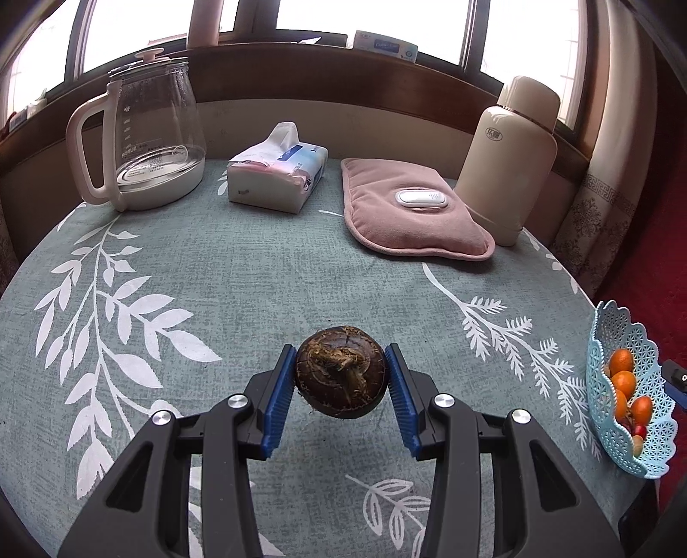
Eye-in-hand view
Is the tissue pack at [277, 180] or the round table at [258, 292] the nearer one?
round table
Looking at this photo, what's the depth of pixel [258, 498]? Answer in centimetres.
9.4
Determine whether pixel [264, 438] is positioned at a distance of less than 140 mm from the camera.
Yes
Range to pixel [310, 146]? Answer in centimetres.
32.6
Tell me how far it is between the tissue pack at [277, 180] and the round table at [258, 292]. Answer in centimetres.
13.4
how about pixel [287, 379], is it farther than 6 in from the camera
No
